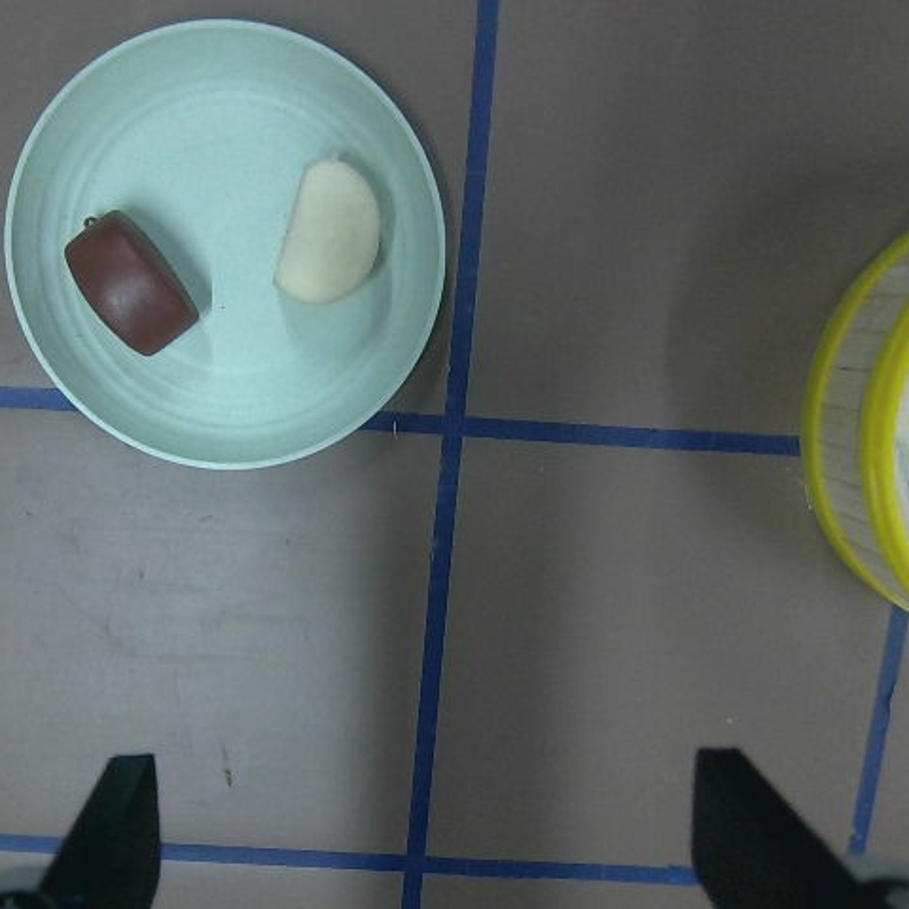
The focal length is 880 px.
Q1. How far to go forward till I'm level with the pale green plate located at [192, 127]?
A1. ~272 mm.

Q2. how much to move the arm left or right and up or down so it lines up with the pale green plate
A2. Left: 88 mm, up: 185 mm.

